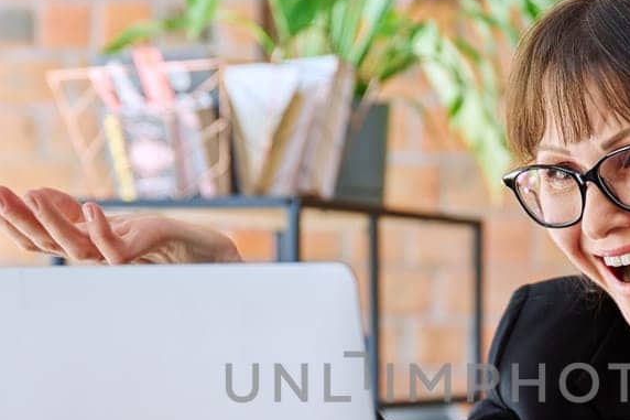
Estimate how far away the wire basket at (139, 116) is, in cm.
250.6
